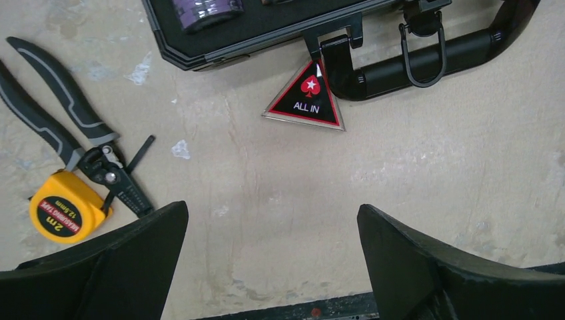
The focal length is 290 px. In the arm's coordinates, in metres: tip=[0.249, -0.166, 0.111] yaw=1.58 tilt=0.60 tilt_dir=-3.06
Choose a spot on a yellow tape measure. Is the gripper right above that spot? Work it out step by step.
Yellow tape measure: pixel (60, 215)
Spot straight below the gripper: (282, 160)
Offset right in the picture ≈ -0.194 m
Offset up in the picture ≈ -0.048 m
Picture right, in the arm's axes = (cos(yaw), sin(yaw)) = (cos(1.58), sin(1.58)) = (-0.009, 1.000)
Picture up, in the arm's axes = (-sin(yaw), cos(yaw)) = (-1.000, -0.009)
Move = offset right * picture right + offset up * picture up = -0.194 * (-0.009, 1.000) + (-0.048) * (-1.000, -0.009) = (0.050, -0.194) m
New position = tip + move = (0.249, -0.166) + (0.050, -0.194) = (0.299, -0.360) m
Length of the move = sqrt(0.050^2 + (-0.194)^2) = 0.200 m
Lined up (within 0.02 m)? 0.200 >= 0.02, so no
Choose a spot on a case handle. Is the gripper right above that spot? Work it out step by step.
Case handle: pixel (426, 57)
Spot straight below the gripper: (282, 160)
Offset right in the picture ≈ 0.102 m
Offset up in the picture ≈ 0.084 m
Picture right, in the arm's axes = (cos(yaw), sin(yaw)) = (cos(1.58), sin(1.58)) = (-0.009, 1.000)
Picture up, in the arm's axes = (-sin(yaw), cos(yaw)) = (-1.000, -0.009)
Move = offset right * picture right + offset up * picture up = 0.102 * (-0.009, 1.000) + 0.084 * (-1.000, -0.009) = (-0.085, 0.101) m
New position = tip + move = (0.249, -0.166) + (-0.085, 0.101) = (0.164, -0.065) m
Length of the move = sqrt((-0.085)^2 + 0.101^2) = 0.132 m
Lined up (within 0.02 m)? 0.132 >= 0.02, so no
